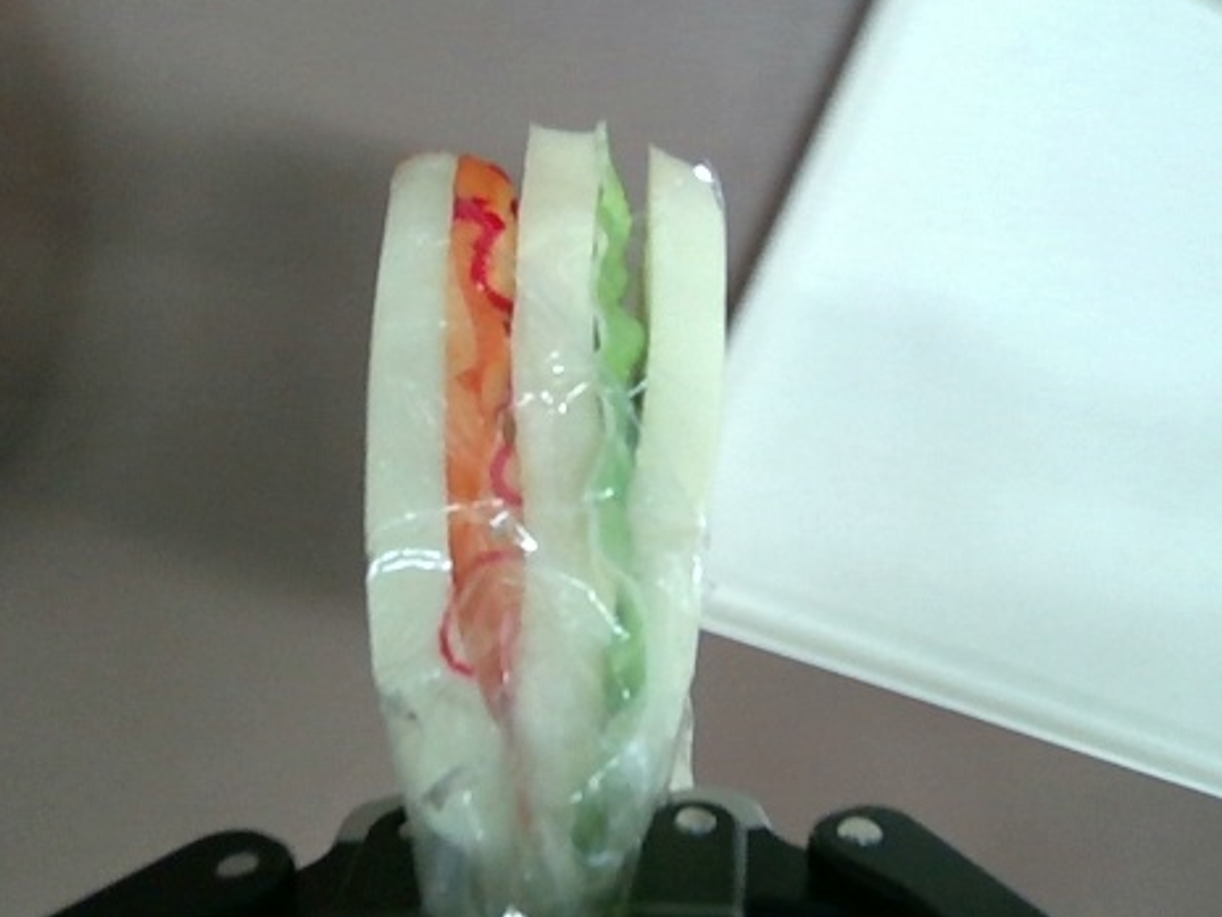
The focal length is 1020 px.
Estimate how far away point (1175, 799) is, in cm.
41.2
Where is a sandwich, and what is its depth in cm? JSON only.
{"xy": [535, 552], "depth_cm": 11.5}
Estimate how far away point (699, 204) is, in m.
0.132
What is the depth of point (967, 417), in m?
0.356
